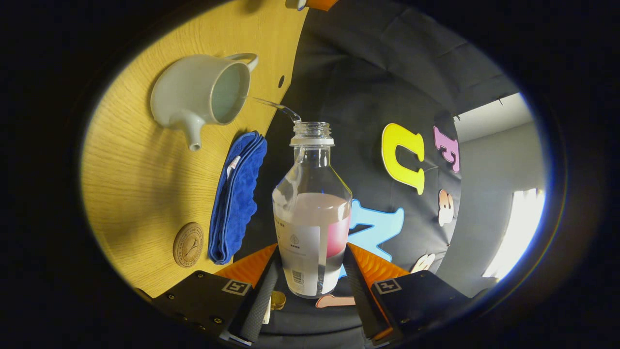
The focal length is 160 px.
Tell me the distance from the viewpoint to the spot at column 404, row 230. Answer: Around 558 mm.
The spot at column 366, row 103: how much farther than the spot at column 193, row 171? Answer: Around 392 mm.
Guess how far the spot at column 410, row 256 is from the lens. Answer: Around 557 mm.
